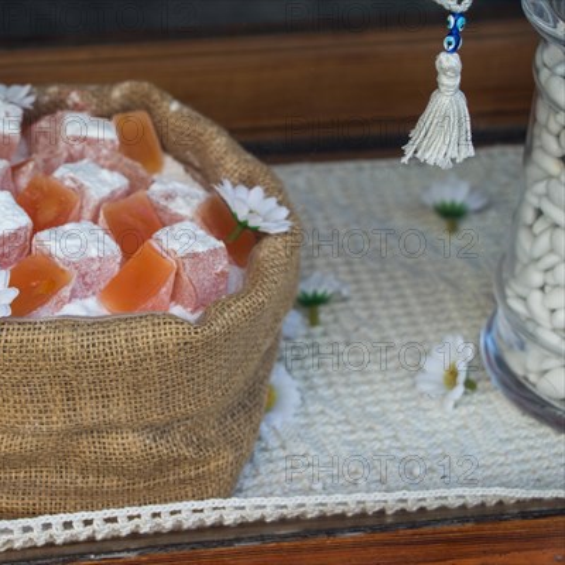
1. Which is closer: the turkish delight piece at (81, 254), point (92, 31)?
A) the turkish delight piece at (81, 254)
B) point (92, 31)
A
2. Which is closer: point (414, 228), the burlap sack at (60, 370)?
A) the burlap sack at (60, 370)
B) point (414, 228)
A
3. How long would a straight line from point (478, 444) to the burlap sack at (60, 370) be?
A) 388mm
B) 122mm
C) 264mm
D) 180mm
C
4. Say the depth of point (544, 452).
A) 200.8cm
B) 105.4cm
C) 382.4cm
B
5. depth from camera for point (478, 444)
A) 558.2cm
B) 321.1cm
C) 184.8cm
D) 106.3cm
D
